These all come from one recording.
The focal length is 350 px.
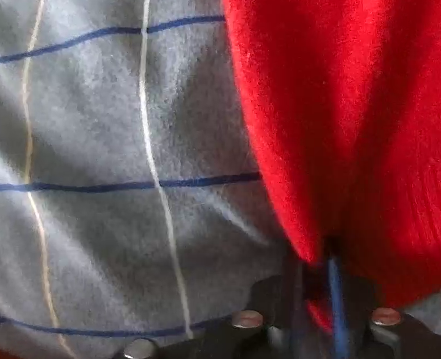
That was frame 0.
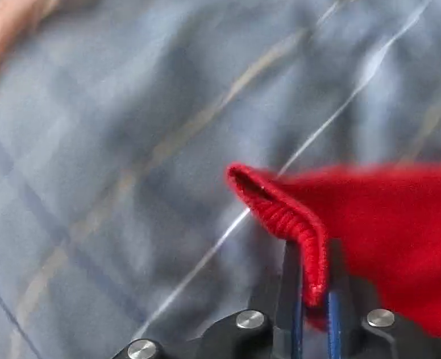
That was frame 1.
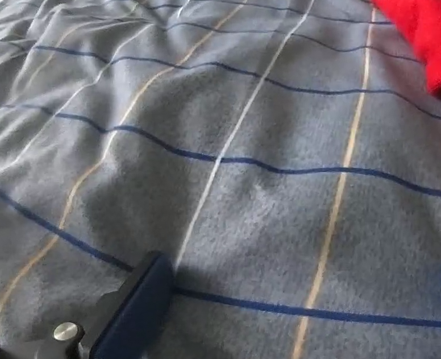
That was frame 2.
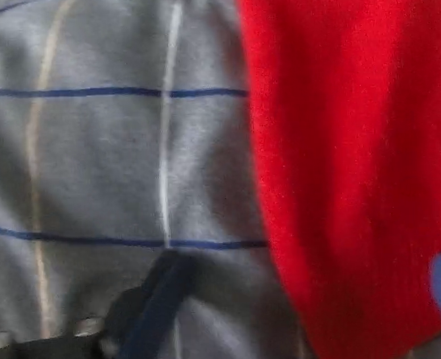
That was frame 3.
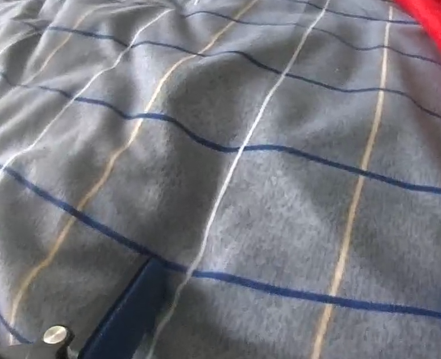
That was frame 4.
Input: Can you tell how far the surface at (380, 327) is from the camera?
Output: 8.6 centimetres
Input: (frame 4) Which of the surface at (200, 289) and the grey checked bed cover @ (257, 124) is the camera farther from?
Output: The grey checked bed cover @ (257, 124)
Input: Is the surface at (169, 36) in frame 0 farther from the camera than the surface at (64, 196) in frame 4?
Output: No
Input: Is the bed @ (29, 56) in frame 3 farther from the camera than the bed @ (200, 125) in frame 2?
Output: No
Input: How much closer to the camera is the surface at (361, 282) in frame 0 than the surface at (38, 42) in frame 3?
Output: 2.3 centimetres
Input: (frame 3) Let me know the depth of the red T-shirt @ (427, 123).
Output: 10.9 centimetres
